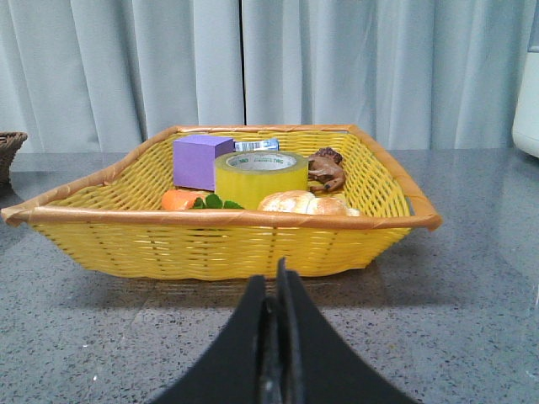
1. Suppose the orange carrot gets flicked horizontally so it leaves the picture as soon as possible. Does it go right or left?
Left.
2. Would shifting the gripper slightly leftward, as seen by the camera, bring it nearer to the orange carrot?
Yes.
